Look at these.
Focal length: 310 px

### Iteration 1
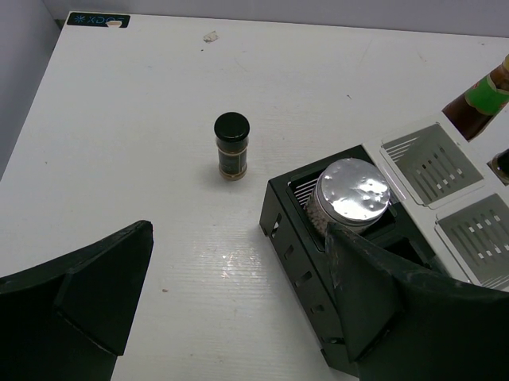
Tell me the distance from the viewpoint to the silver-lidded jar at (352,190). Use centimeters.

approx. 24.9 cm

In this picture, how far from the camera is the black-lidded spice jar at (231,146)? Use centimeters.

approx. 36.1 cm

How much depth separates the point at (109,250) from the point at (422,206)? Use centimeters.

approx. 19.0 cm

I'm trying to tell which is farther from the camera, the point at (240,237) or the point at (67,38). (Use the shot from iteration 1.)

the point at (67,38)


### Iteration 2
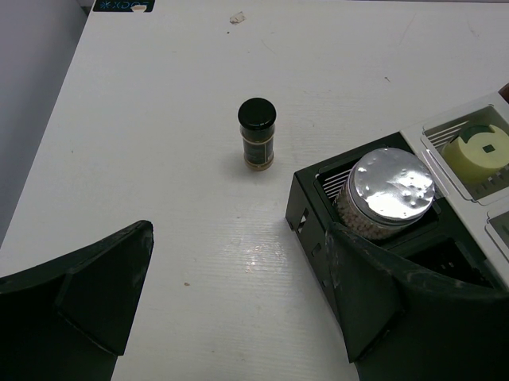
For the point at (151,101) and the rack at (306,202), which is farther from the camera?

the point at (151,101)

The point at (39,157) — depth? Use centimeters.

approx. 44.7 cm


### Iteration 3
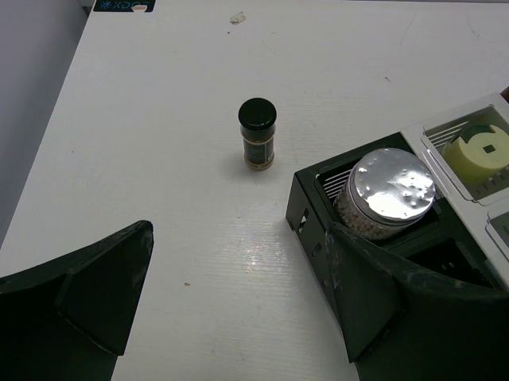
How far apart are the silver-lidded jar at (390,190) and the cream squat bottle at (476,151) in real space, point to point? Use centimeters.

approx. 12.0 cm

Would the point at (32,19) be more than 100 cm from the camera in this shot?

no

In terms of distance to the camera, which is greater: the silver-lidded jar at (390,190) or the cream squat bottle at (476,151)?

the cream squat bottle


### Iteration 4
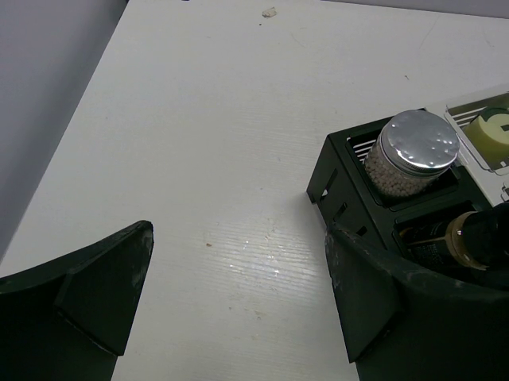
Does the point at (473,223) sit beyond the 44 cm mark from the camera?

no

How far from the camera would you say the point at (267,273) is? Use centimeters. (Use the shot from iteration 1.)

approx. 39.2 cm

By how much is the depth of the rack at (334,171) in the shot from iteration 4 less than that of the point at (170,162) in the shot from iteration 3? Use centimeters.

12.6 cm

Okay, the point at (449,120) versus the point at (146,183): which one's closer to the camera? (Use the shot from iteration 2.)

the point at (449,120)

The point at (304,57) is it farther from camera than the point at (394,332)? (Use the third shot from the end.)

yes

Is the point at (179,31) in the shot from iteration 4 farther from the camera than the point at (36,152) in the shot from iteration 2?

yes

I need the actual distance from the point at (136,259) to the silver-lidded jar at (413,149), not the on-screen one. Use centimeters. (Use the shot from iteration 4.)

approx. 21.4 cm

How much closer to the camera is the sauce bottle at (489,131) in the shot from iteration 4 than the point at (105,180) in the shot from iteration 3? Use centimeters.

13.2 cm

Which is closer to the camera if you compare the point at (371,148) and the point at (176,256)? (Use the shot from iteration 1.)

the point at (371,148)

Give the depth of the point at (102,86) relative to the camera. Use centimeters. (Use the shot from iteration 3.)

approx. 49.0 cm

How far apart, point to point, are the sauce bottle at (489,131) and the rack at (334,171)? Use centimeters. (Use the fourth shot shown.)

approx. 15.1 cm

